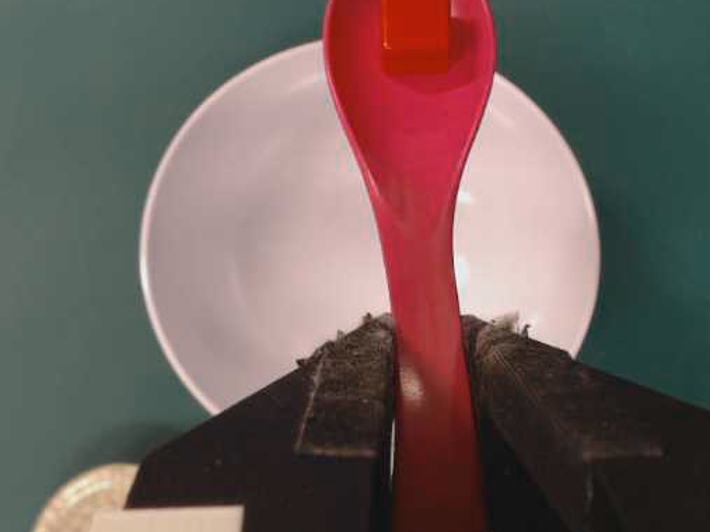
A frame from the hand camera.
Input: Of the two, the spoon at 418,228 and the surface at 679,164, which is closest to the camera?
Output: spoon at 418,228
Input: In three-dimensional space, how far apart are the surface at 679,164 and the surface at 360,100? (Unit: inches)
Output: 10.1
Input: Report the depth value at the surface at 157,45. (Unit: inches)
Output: 15.3
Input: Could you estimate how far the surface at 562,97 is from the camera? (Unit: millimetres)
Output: 385
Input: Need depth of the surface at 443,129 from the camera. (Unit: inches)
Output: 6.2
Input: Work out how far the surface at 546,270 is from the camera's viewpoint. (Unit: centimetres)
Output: 32.3
